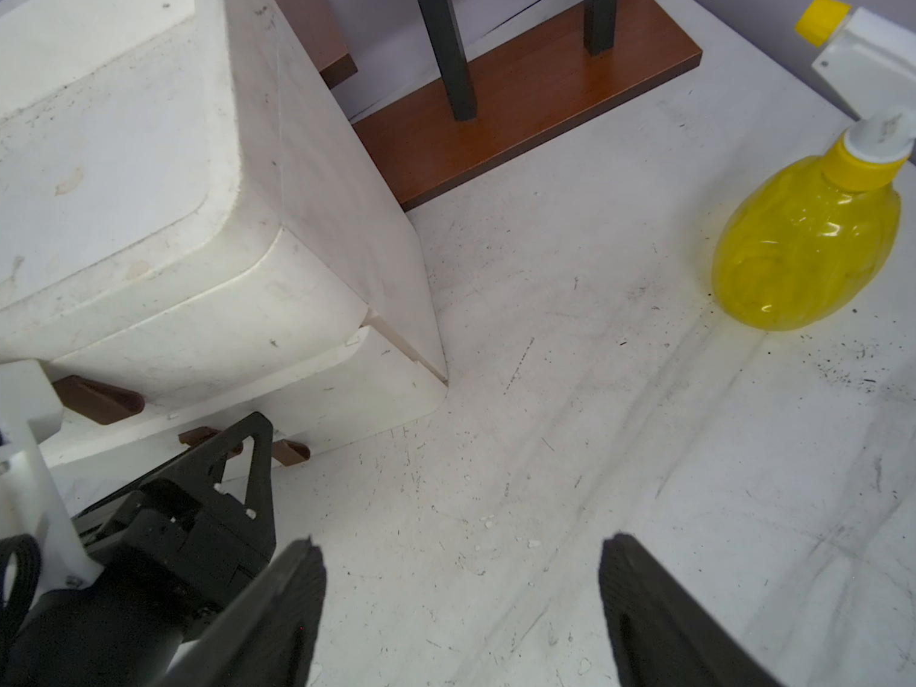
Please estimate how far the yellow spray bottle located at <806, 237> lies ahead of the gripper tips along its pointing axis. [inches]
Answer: Roughly 6.9 inches ahead of the tips.
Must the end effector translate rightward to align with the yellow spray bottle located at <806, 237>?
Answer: yes
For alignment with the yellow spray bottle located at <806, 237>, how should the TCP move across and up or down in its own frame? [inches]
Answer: The gripper should go 8.1 inches to the right and 1.0 inches up.
